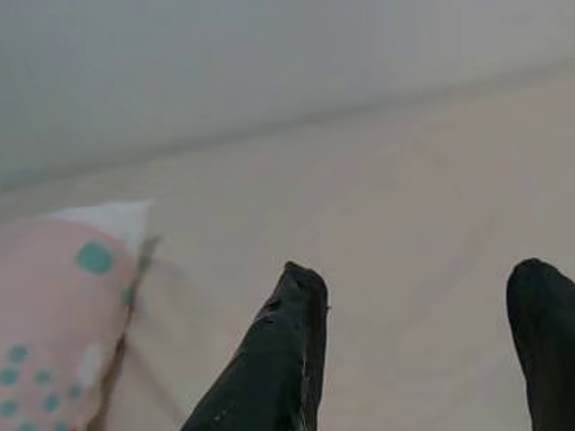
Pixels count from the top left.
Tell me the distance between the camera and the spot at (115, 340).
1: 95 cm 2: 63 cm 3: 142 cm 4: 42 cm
2: 63 cm

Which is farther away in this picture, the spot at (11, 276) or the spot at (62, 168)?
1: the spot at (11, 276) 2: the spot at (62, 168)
2: the spot at (62, 168)

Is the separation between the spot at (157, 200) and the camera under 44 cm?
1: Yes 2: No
2: No

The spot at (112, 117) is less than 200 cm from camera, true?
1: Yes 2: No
1: Yes

